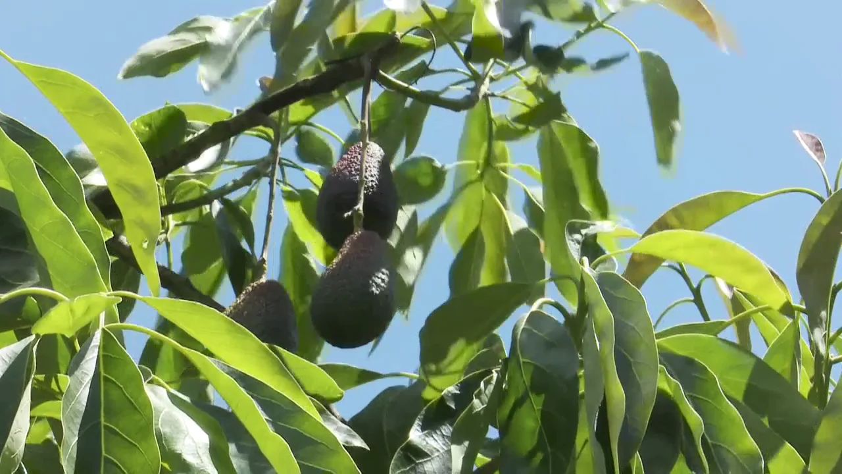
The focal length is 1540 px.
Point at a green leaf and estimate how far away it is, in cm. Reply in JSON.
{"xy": [602, 367], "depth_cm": 102.2}
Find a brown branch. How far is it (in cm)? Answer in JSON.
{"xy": [252, 118], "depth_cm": 134.7}
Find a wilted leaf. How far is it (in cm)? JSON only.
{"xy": [691, 221], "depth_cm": 130.9}
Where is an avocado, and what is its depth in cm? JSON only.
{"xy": [355, 293], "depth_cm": 123.9}
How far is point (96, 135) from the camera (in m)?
1.088
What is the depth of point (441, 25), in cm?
148.3
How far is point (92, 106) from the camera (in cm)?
108.9
